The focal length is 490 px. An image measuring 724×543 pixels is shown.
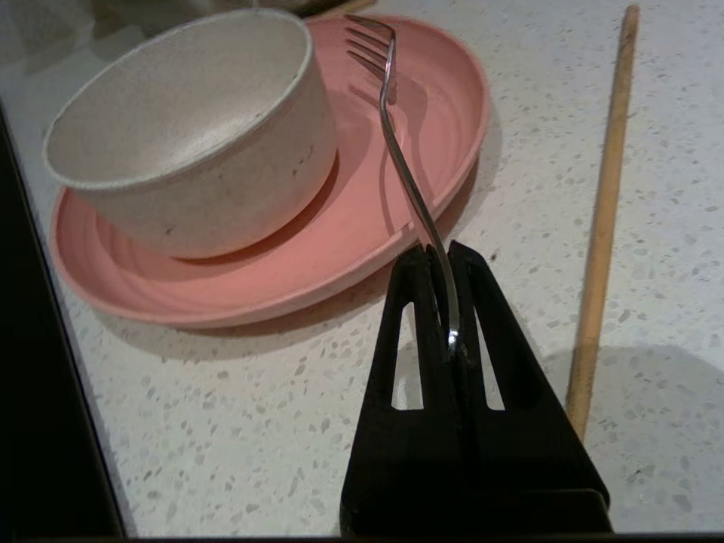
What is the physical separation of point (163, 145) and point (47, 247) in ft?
0.297

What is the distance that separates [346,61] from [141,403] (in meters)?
0.199

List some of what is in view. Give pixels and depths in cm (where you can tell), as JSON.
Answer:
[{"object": "speckled white tabletop", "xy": [707, 227], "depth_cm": 16.2}, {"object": "flat pink plate", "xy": [369, 241]}, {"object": "off-white speckled bowl", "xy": [194, 142]}]

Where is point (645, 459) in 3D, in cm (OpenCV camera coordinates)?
(7.6, 5.1, 12.6)

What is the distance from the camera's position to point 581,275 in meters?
0.165

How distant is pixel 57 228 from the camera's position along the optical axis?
219 mm

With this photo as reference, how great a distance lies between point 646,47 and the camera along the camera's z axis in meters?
0.230

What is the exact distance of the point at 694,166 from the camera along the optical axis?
0.179m

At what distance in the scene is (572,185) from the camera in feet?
0.627

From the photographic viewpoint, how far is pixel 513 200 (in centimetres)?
19.5

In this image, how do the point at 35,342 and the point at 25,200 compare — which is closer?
the point at 35,342

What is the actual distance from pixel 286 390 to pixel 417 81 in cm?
16.5

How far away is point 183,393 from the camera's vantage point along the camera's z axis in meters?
0.184

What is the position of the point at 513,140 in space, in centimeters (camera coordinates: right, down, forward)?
(6.8, -5.9, 21.7)

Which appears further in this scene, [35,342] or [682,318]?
[35,342]

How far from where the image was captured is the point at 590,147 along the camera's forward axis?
0.659 ft

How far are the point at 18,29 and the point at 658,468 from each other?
1.866 feet

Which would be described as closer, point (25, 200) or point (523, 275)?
point (523, 275)
